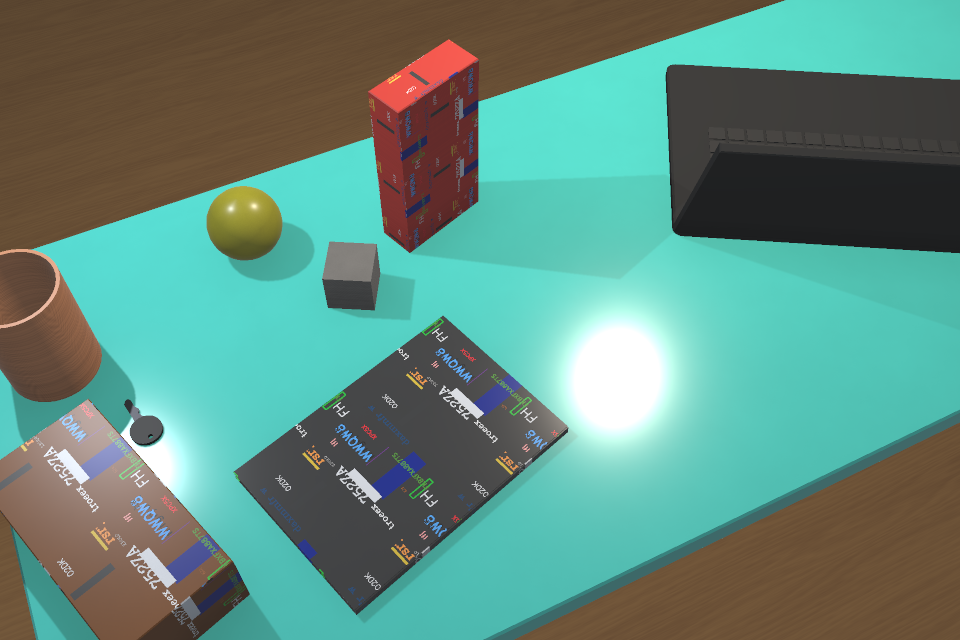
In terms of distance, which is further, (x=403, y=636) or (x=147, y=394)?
(x=147, y=394)

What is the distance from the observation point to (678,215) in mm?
939

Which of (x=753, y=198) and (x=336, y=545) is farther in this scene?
(x=753, y=198)

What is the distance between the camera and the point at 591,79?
1065 millimetres

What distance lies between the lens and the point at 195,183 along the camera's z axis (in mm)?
2087

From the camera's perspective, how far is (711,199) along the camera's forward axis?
83.3cm

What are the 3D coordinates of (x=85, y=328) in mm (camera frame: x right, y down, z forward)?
(-323, 7, 823)

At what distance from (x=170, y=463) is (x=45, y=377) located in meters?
0.123

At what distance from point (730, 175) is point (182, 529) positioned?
0.481 m

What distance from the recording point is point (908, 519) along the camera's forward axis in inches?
65.29

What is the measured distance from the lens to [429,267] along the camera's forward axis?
3.010 ft

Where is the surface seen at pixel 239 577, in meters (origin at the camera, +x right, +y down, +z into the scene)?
(-0.170, 0.182, 0.709)

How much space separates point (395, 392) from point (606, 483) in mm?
187

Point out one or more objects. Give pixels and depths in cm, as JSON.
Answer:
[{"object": "key", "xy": [143, 426], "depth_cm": 81.7}, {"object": "block", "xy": [351, 275], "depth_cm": 85.9}]

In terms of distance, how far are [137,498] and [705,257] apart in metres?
0.531

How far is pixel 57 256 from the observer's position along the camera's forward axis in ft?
3.029

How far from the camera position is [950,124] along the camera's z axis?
1.011 m

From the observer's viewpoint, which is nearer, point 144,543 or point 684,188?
point 144,543
